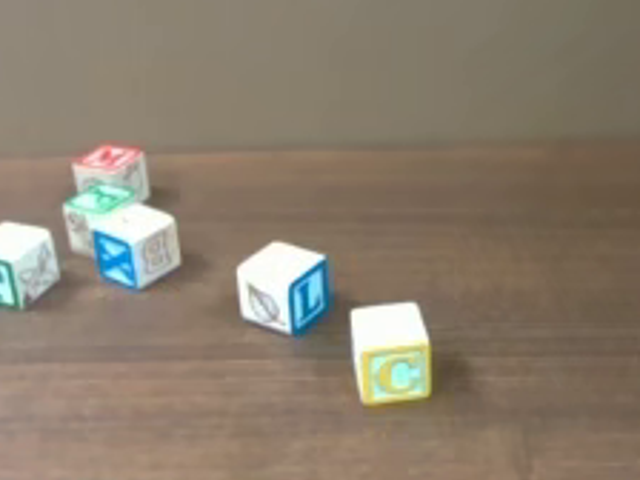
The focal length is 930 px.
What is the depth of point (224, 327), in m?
0.442
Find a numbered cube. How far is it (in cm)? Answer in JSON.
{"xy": [287, 272], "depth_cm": 43.0}
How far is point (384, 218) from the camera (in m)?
0.540
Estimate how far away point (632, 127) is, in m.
0.646
